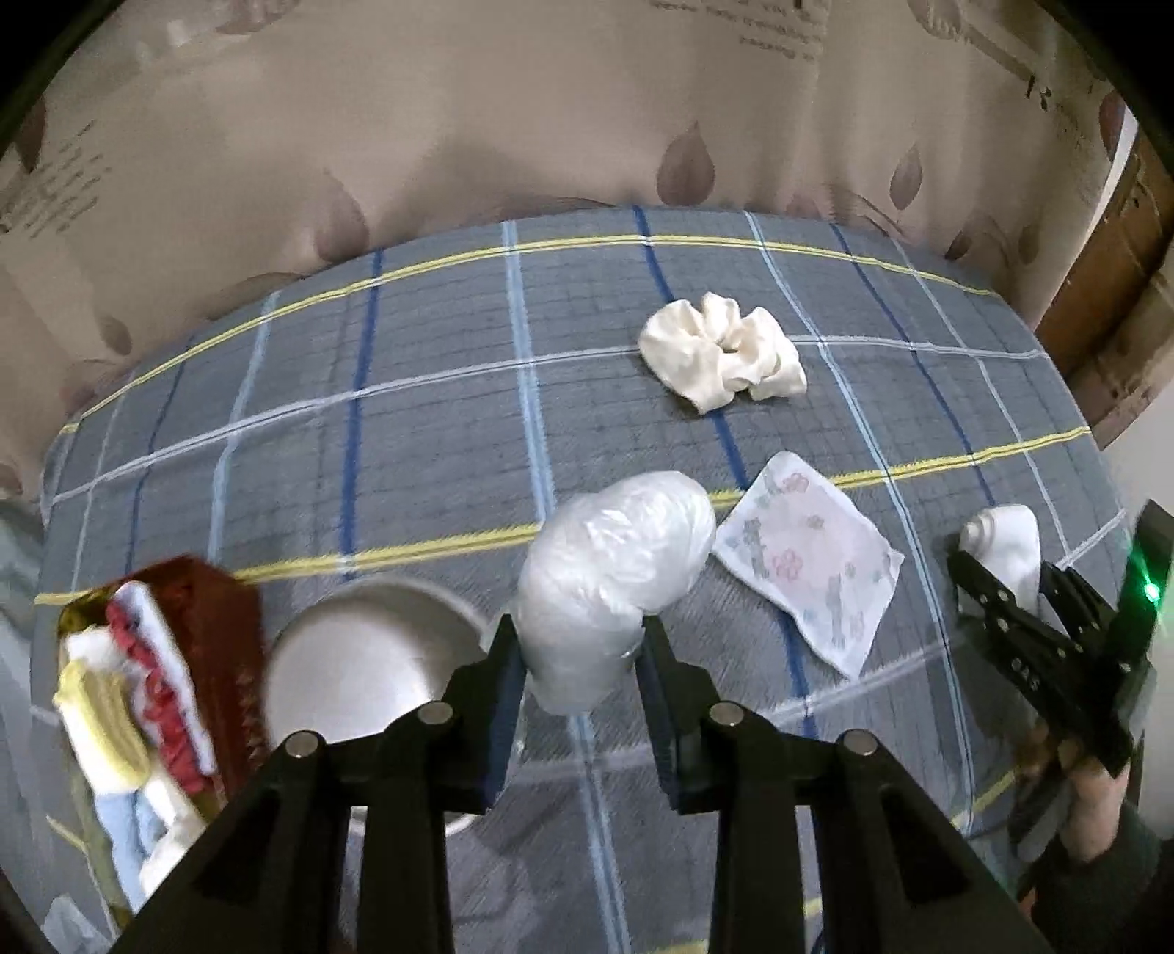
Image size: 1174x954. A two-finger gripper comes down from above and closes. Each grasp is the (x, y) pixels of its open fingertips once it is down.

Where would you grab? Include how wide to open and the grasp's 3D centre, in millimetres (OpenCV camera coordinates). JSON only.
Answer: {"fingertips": [[746, 313], [752, 416]], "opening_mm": 89, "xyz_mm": [103, -88, 249]}

